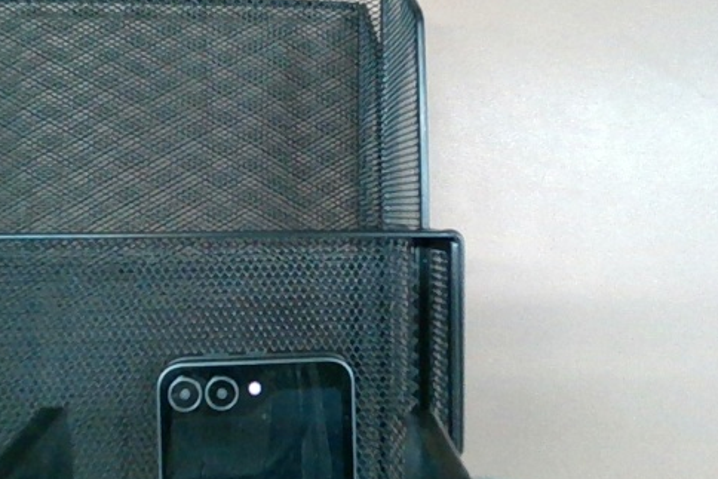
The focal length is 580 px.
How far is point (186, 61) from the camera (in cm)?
33.9
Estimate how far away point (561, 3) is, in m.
0.359
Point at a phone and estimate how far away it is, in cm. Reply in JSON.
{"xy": [255, 429], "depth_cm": 21.1}
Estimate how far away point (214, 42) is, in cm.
34.0
